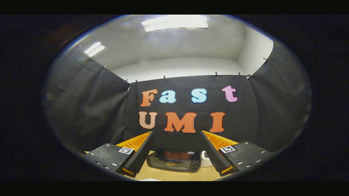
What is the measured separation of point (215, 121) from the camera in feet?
3.019

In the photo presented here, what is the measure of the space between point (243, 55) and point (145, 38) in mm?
2821

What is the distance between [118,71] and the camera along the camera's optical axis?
8.319 feet

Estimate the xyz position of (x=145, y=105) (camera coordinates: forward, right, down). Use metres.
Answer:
(1.206, -0.452, 0.058)

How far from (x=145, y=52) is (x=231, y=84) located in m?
2.356

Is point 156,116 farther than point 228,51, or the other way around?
point 228,51

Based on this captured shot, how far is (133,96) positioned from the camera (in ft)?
4.303

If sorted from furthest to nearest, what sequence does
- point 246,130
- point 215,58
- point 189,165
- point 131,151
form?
point 215,58, point 246,130, point 189,165, point 131,151

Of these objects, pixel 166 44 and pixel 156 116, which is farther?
pixel 166 44

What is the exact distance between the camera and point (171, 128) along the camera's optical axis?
39.52 inches

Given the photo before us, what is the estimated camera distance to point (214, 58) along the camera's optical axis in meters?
2.237

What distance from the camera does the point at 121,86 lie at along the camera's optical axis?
125.0 centimetres

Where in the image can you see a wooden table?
(169, 175)

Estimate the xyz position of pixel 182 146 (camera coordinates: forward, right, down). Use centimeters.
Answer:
(89.7, 6.8, 58.5)

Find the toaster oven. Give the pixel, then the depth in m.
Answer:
[173,161], 0.505 m

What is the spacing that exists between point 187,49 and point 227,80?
165.7 cm

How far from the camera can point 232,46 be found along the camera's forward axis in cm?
167.4

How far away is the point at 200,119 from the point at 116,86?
52.44 inches

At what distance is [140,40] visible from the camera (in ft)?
5.268
